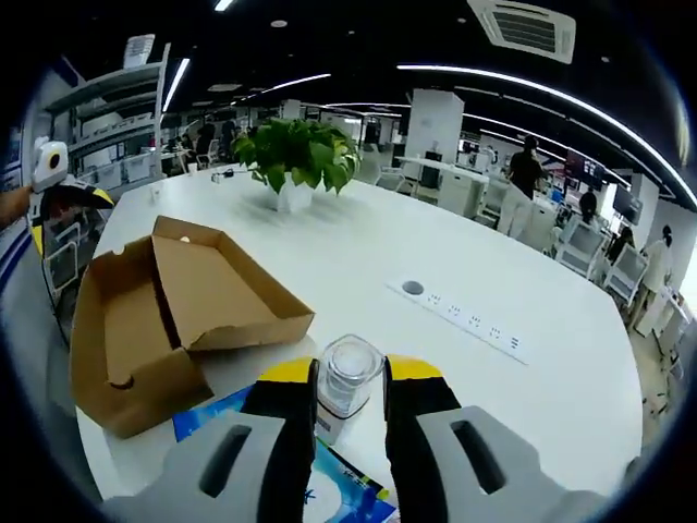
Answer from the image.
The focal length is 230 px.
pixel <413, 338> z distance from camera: 0.301 metres
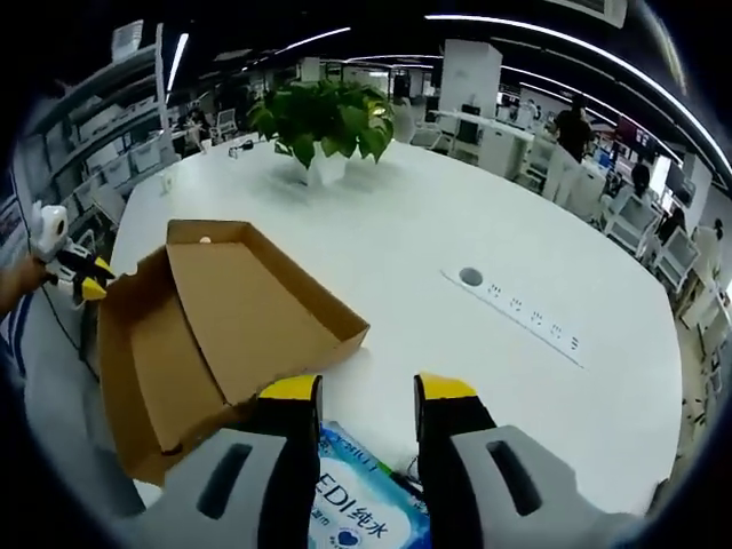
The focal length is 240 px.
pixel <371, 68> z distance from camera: 4.327 metres
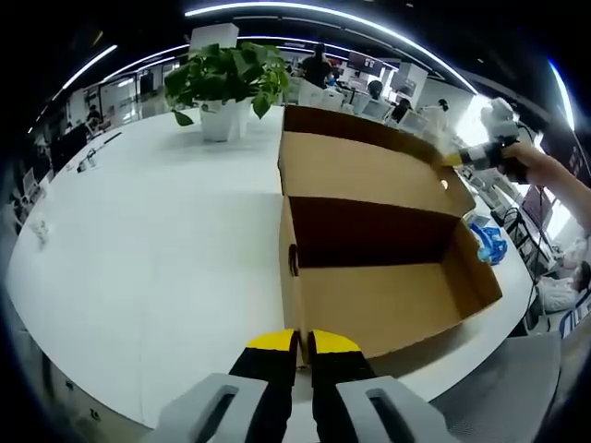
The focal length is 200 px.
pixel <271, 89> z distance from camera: 0.385 metres
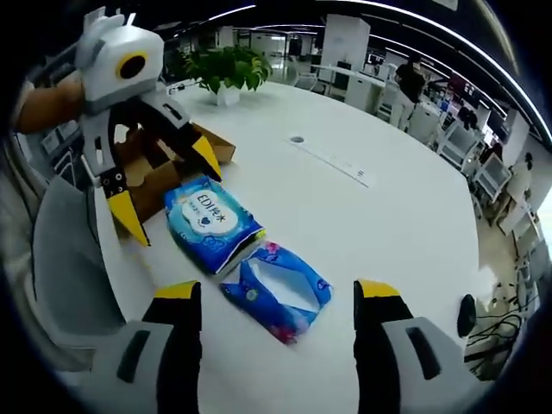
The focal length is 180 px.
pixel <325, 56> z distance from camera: 3.871 metres
